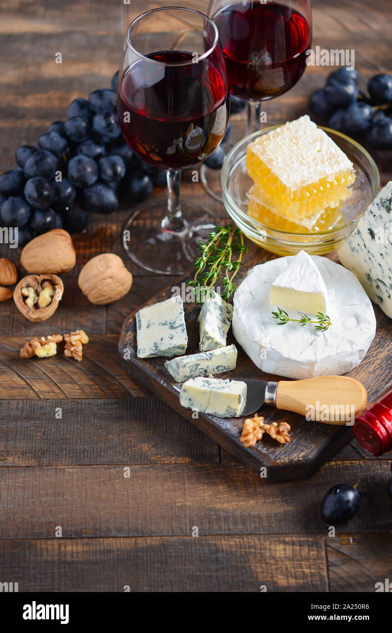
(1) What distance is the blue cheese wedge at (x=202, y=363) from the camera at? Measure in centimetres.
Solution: 70.3 cm
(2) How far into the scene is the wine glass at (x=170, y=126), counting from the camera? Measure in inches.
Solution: 26.7 in
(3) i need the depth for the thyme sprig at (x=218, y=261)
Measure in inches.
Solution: 29.9 in
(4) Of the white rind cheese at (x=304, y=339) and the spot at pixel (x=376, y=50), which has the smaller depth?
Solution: the white rind cheese at (x=304, y=339)
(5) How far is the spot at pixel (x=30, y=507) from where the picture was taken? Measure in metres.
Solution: 0.680 m
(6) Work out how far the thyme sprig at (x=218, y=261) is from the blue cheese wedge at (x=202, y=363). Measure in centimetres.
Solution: 9.7 cm
